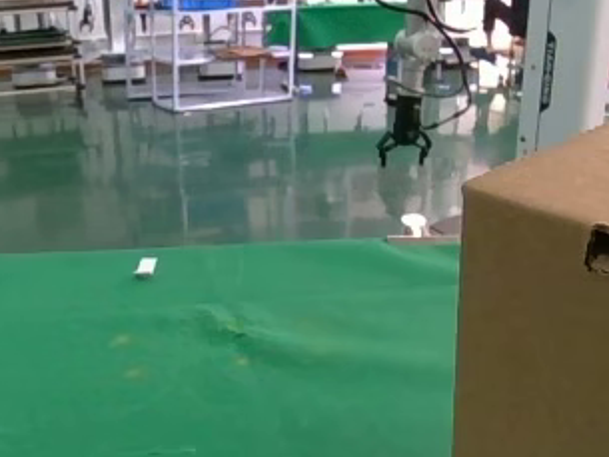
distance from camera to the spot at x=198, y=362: 0.7 meters.
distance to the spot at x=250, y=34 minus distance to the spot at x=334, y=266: 4.5 meters.
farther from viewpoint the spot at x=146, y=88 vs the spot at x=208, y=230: The spot at x=146, y=88.
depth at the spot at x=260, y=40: 5.4 meters.
